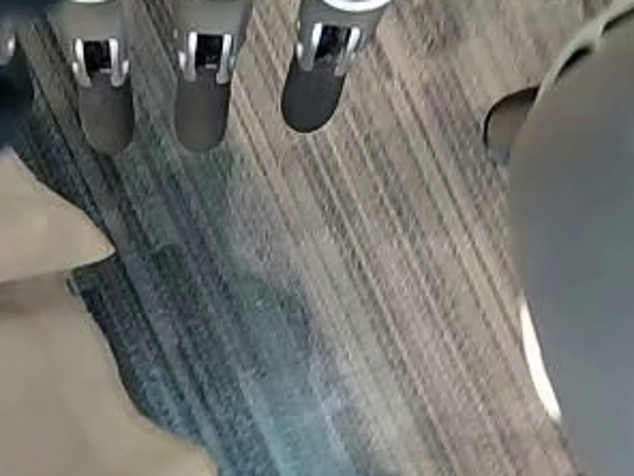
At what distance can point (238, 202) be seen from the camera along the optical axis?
2.089ft

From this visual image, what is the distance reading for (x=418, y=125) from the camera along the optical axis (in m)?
0.604

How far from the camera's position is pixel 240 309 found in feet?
2.133

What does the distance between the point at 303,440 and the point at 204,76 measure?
21.70 inches

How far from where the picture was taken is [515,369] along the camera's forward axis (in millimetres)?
626

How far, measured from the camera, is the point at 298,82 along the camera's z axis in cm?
16.7

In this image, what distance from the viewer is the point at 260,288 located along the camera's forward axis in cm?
64.5

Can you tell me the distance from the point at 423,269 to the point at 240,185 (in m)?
0.185

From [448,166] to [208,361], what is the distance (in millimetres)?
292

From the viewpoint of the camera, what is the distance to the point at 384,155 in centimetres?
61.3

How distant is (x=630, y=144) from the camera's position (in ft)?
0.307

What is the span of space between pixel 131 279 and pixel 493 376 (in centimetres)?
36.0

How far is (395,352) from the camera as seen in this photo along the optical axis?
638 mm

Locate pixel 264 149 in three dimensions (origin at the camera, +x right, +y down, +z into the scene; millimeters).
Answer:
(-51, -84, 627)

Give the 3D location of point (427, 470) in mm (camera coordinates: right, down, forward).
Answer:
(105, 227, 652)

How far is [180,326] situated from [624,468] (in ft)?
1.953

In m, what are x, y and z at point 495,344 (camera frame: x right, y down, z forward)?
(0.155, 0.097, 0.624)

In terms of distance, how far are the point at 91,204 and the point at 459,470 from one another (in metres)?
0.452
